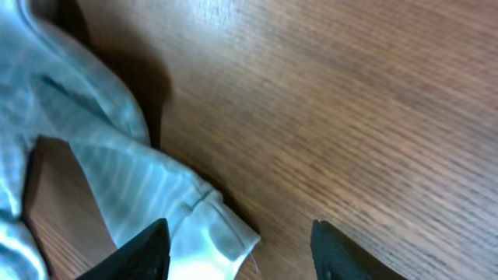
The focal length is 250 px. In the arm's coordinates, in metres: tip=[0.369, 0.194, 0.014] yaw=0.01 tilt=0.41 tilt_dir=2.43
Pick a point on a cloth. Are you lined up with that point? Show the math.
Cloth: pixel (68, 102)
Going straight down, the gripper lands at: (263, 204)
Offset right in the picture ≈ -0.112 m
Offset up in the picture ≈ 0.047 m
Picture right, in the arm's axes = (cos(yaw), sin(yaw)) = (cos(0.01), sin(0.01)) = (1.000, 0.010)
Picture up, in the arm's axes = (-sin(yaw), cos(yaw)) = (-0.010, 1.000)
Move = offset right × picture right + offset up × picture up = -0.112 × (1.000, 0.010) + 0.047 × (-0.010, 1.000) = (-0.112, 0.046) m
Target = tip + move = (0.369, 0.194) + (-0.112, 0.046) = (0.257, 0.240) m
Length of the move = √((-0.112)² + 0.046²) = 0.121 m
Lined up (within 0.02 m)? 0.121 ≥ 0.02, so no
